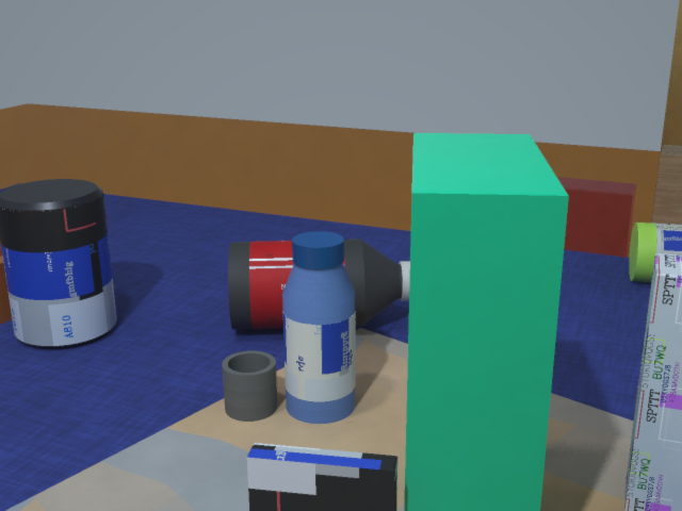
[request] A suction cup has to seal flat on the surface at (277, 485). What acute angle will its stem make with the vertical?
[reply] 90°.
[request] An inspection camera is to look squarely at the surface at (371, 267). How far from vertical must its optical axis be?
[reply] 56°.
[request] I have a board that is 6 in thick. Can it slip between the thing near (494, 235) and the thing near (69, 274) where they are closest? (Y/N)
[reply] Y.
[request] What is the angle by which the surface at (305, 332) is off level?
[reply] 90°.
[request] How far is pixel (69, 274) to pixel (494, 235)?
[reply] 15 in.
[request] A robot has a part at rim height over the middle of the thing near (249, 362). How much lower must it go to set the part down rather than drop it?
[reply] 1 in.
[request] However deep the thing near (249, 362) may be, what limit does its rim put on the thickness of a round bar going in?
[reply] 1 in.
